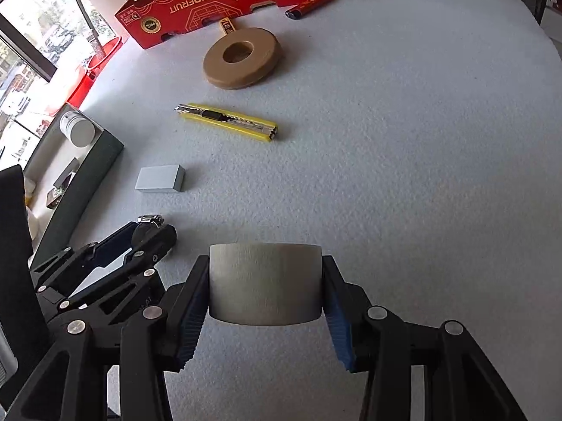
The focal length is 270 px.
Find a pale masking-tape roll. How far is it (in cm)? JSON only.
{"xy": [266, 285], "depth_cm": 9.0}
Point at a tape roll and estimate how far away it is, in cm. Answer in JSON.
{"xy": [242, 57], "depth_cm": 26.0}
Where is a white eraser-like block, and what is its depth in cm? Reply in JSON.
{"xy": [156, 178], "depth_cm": 22.5}
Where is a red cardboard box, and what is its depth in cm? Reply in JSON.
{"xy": [168, 9], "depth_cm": 30.0}
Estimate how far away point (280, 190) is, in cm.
19.3
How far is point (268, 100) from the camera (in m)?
0.23
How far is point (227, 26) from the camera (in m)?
0.30
